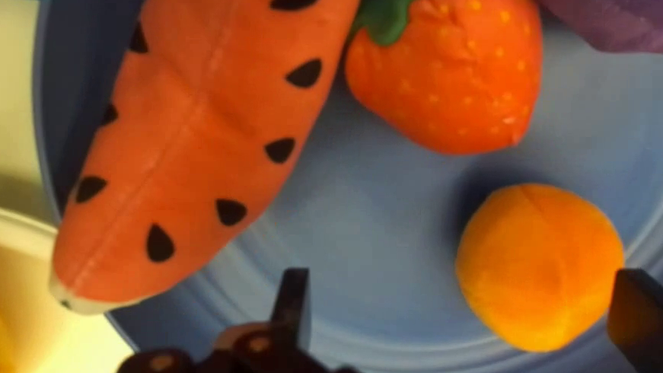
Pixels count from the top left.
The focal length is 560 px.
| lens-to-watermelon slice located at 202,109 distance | 141 mm |
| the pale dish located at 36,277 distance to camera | 208 mm |
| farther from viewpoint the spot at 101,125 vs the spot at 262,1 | the spot at 101,125 |
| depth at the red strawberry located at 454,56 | 141 mm |
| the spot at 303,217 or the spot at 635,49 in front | the spot at 635,49 |
